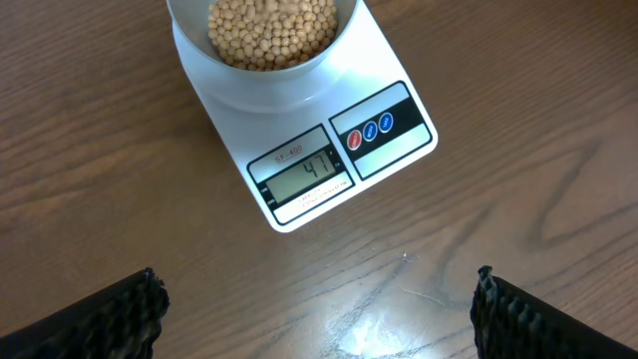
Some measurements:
- Is the gripper lined up with the display to within 1.3 cm? Answer in JSON.
- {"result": false}
- Report the distance the display lies ahead of the fingertips along the gripper's heading. Report lengths in centimetres. Answer in JSON.
- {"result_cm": 16}
- How far do the arm's fingertips sit from the scale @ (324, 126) (centimetres)? Answer in JSON.
- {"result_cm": 17}
